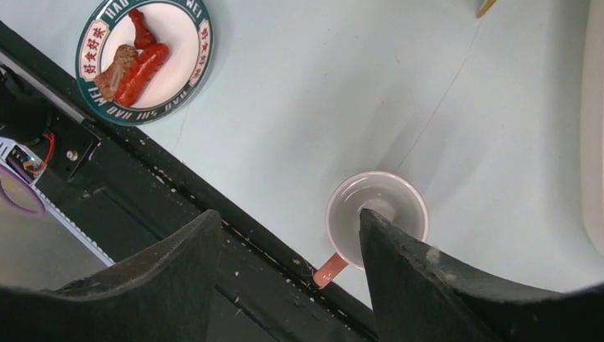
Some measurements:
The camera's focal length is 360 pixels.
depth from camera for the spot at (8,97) 404 millimeters
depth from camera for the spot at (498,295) 61 millimeters
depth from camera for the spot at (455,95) 389 millimeters
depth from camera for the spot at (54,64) 506 millimeters
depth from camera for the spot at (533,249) 354 millimeters
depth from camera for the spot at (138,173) 447 millimeters
